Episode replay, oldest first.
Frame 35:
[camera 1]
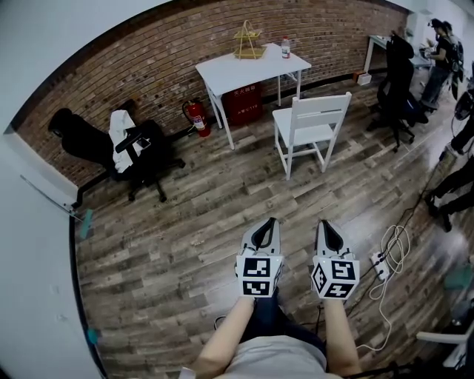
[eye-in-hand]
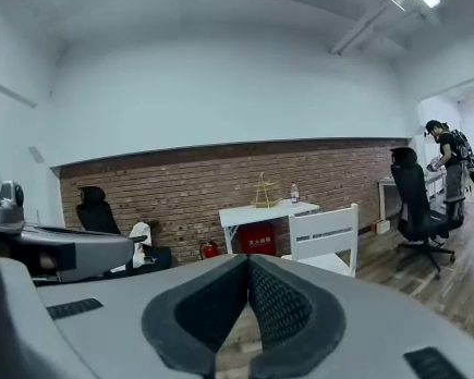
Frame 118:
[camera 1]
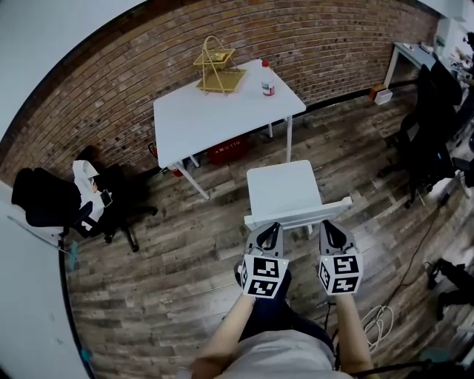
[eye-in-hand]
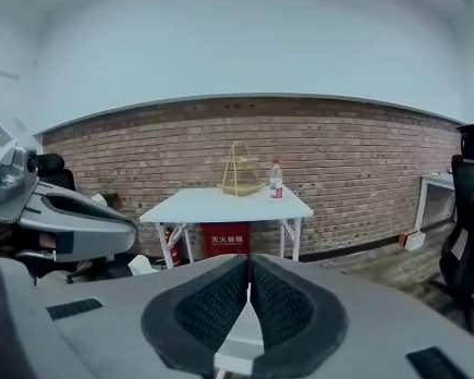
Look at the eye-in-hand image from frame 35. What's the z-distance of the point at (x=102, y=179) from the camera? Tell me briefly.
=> About 1.57 m from the camera.
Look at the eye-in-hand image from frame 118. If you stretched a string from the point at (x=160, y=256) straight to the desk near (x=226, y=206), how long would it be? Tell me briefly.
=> About 1.05 m apart.
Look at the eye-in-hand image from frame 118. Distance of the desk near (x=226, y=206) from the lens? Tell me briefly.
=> I'd estimate 0.84 m.
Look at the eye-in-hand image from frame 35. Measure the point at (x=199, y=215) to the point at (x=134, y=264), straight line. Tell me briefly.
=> ~0.77 m
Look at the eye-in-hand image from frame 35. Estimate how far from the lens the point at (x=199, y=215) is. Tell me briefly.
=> The depth is 1.72 m.
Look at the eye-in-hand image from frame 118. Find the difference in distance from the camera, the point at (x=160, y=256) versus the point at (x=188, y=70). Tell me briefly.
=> Around 0.47 m, I think.
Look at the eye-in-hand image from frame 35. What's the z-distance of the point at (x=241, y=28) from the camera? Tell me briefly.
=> It's about 1.53 m away.
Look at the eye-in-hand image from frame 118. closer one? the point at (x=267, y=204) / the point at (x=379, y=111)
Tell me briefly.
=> The point at (x=267, y=204), I think.
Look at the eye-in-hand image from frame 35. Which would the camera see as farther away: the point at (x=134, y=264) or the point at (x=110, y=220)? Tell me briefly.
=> The point at (x=110, y=220) is the farther one.
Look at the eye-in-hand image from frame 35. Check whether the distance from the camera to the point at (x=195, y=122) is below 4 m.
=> yes
